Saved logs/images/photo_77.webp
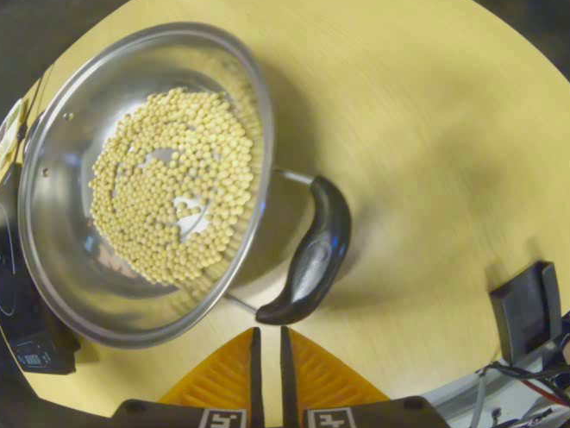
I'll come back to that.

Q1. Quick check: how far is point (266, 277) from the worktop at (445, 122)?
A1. 19.9 centimetres

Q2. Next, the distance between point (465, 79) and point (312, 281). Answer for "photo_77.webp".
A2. 23.5 centimetres

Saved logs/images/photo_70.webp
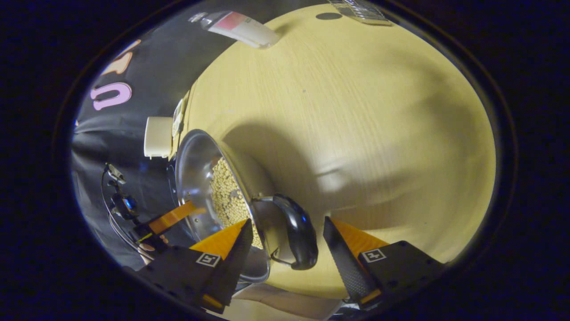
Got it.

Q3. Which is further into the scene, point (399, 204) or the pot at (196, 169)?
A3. the pot at (196, 169)

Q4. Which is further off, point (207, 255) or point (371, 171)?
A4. point (371, 171)

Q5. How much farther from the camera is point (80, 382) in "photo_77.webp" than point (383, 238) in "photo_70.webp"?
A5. 14.1 centimetres

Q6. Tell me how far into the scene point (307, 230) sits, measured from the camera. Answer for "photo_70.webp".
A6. 10.6 centimetres

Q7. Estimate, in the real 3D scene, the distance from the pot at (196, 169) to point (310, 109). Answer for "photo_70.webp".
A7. 25.9 centimetres

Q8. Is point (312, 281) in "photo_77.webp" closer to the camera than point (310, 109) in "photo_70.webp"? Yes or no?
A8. yes

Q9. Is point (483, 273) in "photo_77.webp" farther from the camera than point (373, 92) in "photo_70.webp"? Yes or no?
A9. yes

